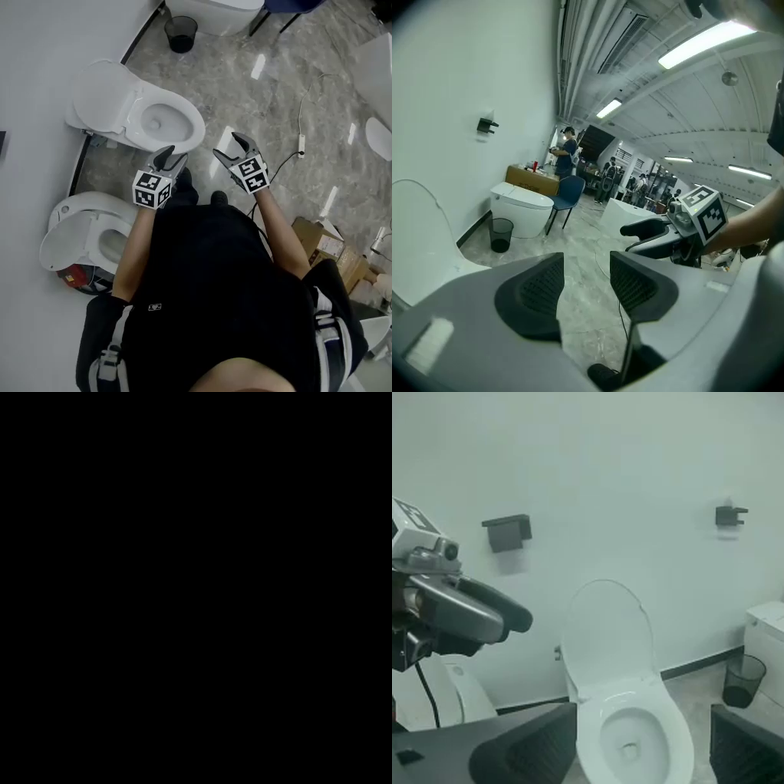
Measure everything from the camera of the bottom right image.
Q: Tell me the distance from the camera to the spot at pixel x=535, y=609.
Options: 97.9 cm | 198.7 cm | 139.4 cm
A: 97.9 cm
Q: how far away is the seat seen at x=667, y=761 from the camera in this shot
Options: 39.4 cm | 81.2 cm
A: 39.4 cm
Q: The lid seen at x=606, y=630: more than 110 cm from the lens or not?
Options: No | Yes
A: No
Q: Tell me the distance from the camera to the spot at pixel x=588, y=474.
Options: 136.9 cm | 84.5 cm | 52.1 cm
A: 84.5 cm
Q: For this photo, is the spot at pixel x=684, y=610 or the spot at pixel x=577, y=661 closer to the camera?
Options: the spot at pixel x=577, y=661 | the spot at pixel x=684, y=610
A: the spot at pixel x=577, y=661
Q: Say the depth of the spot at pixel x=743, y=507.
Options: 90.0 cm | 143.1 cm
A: 90.0 cm
